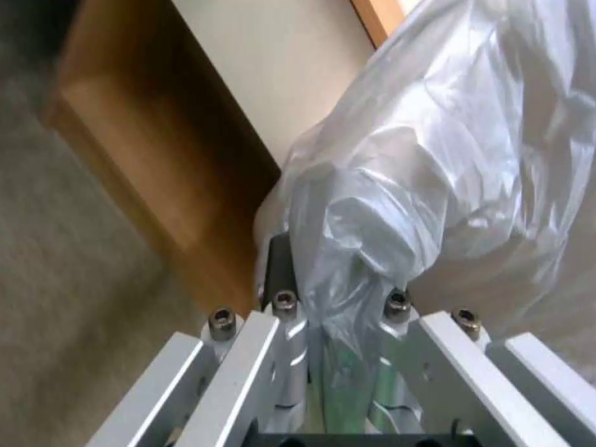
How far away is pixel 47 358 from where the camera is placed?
373 millimetres

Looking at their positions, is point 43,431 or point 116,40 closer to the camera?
point 43,431

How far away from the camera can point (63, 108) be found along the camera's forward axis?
17.14 inches

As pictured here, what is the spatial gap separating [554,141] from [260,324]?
11.9cm

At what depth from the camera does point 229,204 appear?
0.603 m

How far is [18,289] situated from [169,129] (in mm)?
280

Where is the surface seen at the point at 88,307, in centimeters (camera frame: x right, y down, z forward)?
(-28.8, 8.6, 42.2)

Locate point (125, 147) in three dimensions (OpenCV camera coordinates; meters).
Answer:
(-0.264, -0.087, 0.470)

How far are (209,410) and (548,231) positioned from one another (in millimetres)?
138

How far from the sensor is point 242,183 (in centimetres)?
65.2

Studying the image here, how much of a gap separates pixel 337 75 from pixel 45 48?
49.0 cm

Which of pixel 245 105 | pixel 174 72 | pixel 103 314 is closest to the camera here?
pixel 245 105

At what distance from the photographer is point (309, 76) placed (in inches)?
12.30

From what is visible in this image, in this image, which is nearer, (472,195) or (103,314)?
(472,195)

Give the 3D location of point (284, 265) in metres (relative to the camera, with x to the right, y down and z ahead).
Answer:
(-0.005, 0.011, 0.112)

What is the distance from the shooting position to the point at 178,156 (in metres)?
0.542

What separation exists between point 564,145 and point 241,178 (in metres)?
0.584

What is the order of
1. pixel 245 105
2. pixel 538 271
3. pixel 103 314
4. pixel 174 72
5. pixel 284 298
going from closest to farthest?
1. pixel 284 298
2. pixel 538 271
3. pixel 245 105
4. pixel 103 314
5. pixel 174 72

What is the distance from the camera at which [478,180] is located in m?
0.109

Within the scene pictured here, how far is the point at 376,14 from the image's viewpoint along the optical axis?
26.2 cm

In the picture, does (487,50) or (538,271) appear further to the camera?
(538,271)

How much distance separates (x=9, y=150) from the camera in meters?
0.411

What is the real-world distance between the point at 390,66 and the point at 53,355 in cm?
45.9
